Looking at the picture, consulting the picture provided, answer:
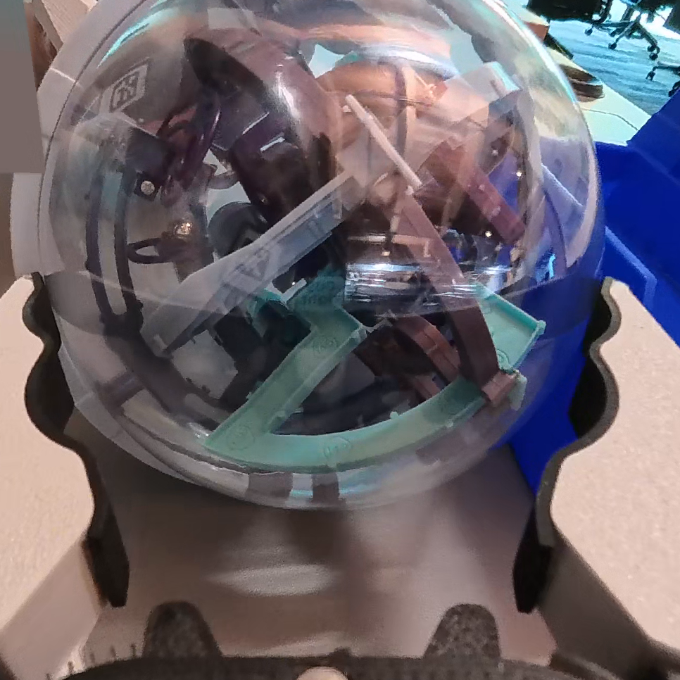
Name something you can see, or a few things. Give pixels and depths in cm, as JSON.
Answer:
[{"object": "maze ball", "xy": [304, 145], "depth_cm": 11.8}]

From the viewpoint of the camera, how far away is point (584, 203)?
129 mm

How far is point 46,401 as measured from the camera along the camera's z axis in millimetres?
92

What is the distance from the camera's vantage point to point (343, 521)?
19.8 centimetres

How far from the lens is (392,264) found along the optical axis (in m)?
0.118

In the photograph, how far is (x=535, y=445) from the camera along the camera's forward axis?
220 mm

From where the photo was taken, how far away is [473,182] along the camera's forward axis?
12.2cm

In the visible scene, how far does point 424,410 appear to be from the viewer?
5.17 inches

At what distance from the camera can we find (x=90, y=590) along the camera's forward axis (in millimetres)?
71
